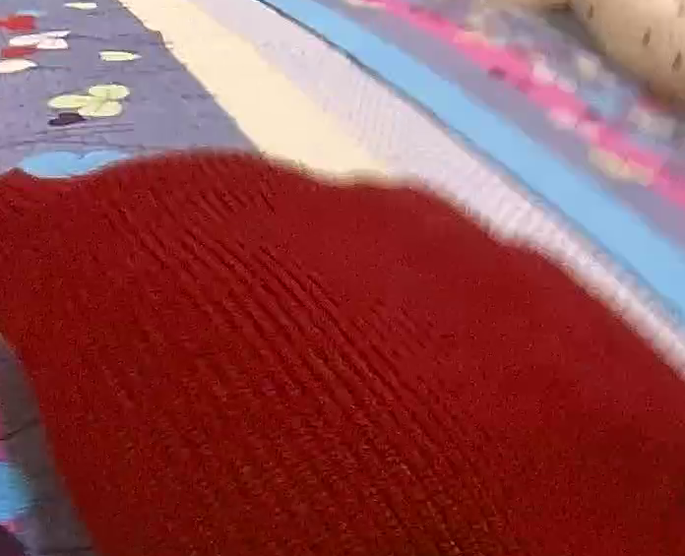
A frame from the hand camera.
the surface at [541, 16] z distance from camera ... 141.5 cm.
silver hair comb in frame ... No.
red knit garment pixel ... [340, 412]
